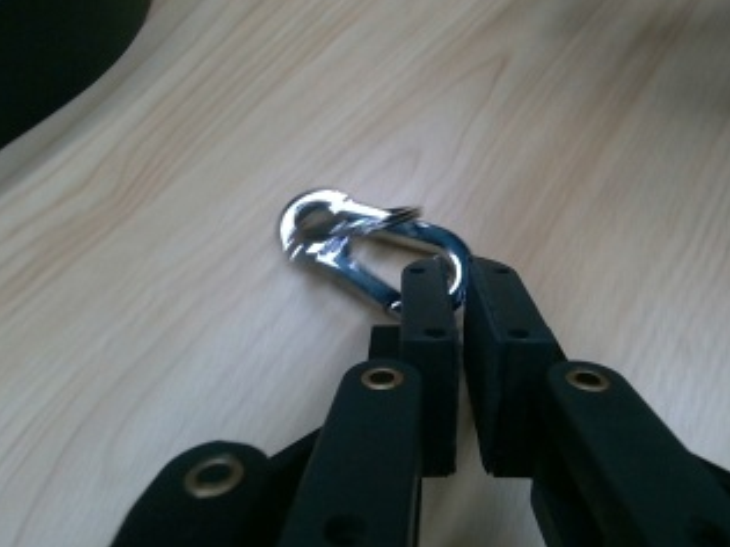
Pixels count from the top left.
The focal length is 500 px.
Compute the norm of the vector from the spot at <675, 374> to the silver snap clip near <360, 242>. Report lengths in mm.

77

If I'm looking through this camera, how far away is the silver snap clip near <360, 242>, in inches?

4.9

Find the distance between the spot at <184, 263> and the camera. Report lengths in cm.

12.5

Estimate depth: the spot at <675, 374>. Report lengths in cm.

10.3

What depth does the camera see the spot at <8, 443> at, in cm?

10.7

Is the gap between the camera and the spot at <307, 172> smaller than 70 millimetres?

No

